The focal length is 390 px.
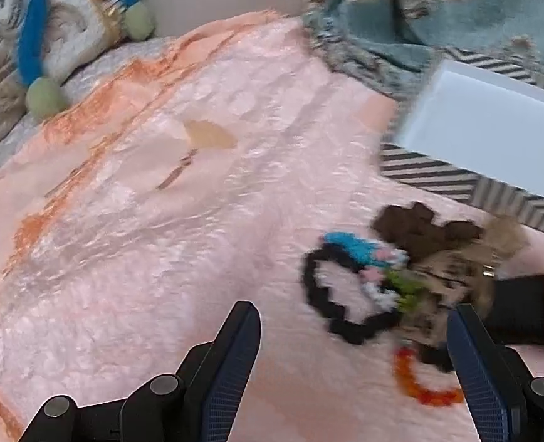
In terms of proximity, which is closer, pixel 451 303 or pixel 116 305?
pixel 451 303

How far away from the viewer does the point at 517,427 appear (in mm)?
56

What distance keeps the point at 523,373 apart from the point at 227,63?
0.462 m

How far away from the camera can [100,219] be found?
0.310 meters

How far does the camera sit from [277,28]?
19.47 inches

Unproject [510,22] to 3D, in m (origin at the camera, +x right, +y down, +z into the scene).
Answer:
(0.291, -0.260, 0.377)

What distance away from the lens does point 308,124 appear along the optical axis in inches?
13.45

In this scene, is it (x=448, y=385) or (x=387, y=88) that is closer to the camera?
(x=448, y=385)

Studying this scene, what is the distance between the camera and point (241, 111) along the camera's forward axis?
1.326 ft

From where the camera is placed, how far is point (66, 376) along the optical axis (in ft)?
0.704

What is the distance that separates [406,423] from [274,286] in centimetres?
11.8

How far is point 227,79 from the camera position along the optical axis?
0.436 metres

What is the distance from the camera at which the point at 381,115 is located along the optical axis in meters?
0.379

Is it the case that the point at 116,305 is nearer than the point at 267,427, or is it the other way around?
the point at 267,427

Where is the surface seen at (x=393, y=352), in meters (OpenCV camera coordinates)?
(0.068, 0.077, 0.206)

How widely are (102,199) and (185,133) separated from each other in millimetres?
110

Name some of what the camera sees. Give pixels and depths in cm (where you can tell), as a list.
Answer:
- black bead bracelet (338, 298)
- pink quilted cloth (119, 236): 29.0 cm
- orange bracelet (415, 388)

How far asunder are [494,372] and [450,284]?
0.379 ft
